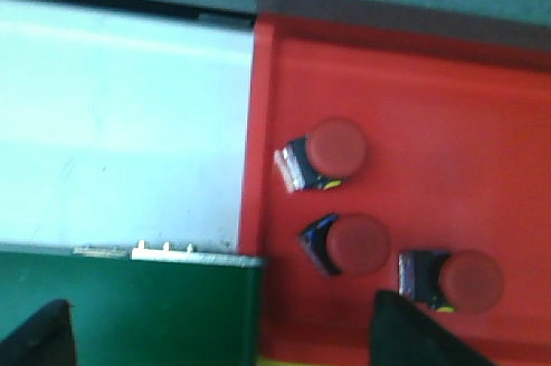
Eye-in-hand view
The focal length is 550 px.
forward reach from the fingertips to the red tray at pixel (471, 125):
308 millimetres
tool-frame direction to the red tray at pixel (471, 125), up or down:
down
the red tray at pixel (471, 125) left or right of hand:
right
